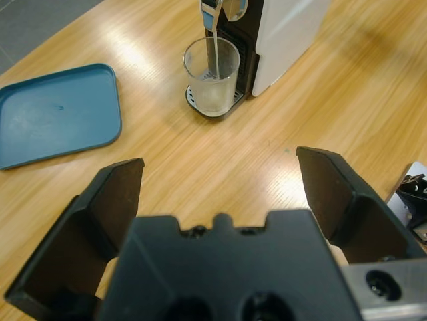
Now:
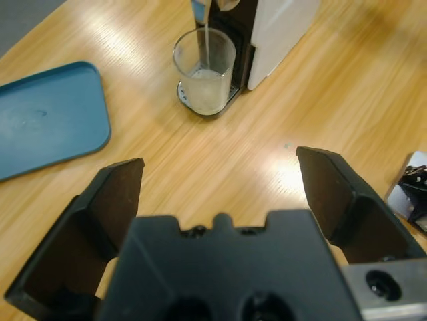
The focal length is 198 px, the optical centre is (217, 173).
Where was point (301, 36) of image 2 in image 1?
[305, 51]
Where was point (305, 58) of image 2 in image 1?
[308, 71]
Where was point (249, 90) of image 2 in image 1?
[253, 97]
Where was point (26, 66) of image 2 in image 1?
[48, 65]
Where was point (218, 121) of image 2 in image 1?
[222, 123]
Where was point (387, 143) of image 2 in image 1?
[386, 152]
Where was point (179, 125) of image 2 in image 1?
[185, 125]
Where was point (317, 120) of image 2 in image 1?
[318, 128]
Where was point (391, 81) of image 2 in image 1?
[390, 95]
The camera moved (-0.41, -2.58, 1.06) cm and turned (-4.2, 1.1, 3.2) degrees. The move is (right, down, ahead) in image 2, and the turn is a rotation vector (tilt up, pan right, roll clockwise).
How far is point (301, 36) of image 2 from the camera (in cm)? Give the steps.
Same point in image 1: (305, 51)
Lens distortion: small
With the camera's turn undone = (305, 51) rotated by (4.2, -1.1, -3.2) degrees = (297, 26)
Parallax in y = 26 - 36 = -10 px
Pixels from centre = 26 - 173 = -147 px
Depth = (focal length * move down - pixels from centre * move ahead) / parallax = (198 * (-2.58) - (-147) * 1.06) / (-10) = (-510.84 - (-155.82)) / (-10) = -355.02 / (-10) = 35.5 cm
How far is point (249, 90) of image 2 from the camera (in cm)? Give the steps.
Same point in image 1: (253, 97)
Lens distortion: small
With the camera's turn undone = (253, 97) rotated by (4.2, -1.1, -3.2) degrees = (245, 78)
Parallax in y = 78 - 90 = -12 px
Pixels from centre = 78 - 173 = -95 px
Depth = (focal length * move down - pixels from centre * move ahead) / parallax = (198 * (-2.58) - (-95) * 1.06) / (-12) = (-510.84 - (-100.7)) / (-12) = -410.14 / (-12) = 34.2 cm
